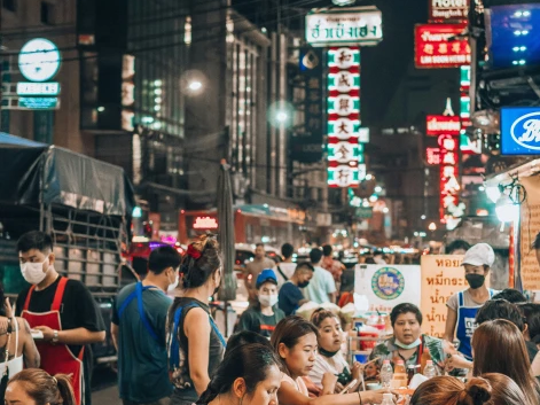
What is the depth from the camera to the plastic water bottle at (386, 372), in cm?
764.8
